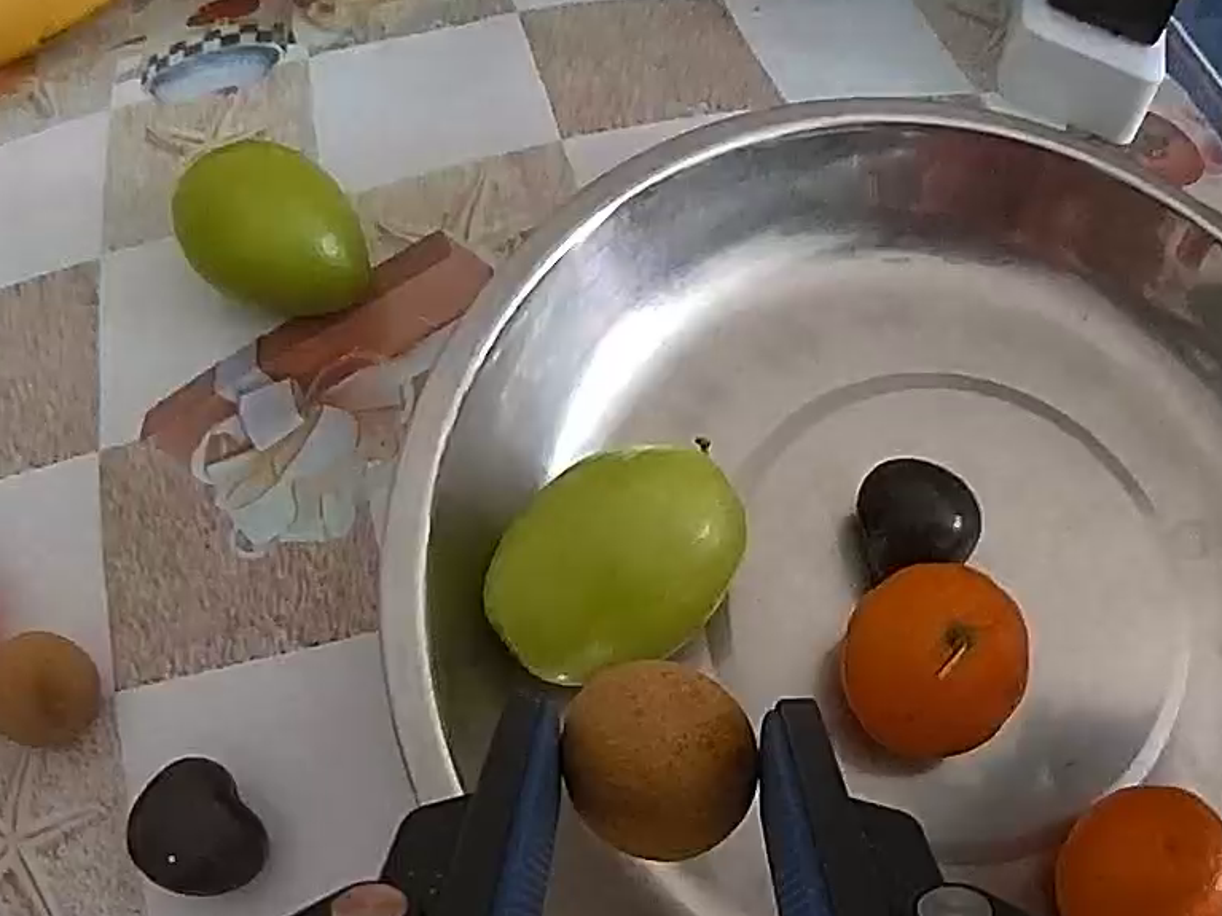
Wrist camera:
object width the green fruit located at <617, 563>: 5.0 centimetres
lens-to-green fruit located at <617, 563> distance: 17.2 centimetres
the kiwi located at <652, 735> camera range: 11.5 centimetres
